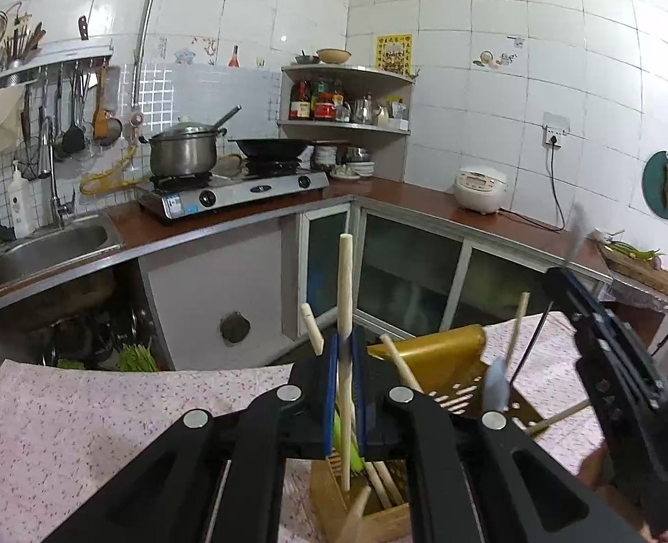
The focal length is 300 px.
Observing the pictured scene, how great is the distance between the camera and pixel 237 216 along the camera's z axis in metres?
0.879

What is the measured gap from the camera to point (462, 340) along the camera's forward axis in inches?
7.38

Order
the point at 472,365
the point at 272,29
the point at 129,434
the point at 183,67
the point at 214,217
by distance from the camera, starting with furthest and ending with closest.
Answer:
the point at 272,29, the point at 183,67, the point at 214,217, the point at 129,434, the point at 472,365

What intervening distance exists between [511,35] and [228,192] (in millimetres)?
1580

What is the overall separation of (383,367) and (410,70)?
182.6 cm

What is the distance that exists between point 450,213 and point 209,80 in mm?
1230

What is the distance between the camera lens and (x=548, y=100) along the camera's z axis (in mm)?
1006

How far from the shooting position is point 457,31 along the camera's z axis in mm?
1143

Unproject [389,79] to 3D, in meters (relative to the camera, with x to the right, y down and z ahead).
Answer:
(0.308, -1.074, 1.412)

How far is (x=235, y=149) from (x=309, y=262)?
0.686 metres

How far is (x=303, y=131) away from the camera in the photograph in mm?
1570

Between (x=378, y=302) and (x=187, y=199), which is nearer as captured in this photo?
(x=187, y=199)

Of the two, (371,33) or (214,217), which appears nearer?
(214,217)

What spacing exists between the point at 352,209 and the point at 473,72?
101.5 cm

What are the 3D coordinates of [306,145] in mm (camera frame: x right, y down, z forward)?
(-116, -521, 1159)

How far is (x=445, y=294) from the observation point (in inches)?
45.17

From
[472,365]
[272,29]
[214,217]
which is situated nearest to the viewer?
[472,365]

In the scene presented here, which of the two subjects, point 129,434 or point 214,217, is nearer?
point 129,434

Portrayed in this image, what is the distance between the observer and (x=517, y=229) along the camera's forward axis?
1.048 meters

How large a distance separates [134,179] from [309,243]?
80.5cm

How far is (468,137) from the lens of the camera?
1.361 meters

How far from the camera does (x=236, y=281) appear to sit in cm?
103.1

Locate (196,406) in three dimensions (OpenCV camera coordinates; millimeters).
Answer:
(-152, 149, 281)
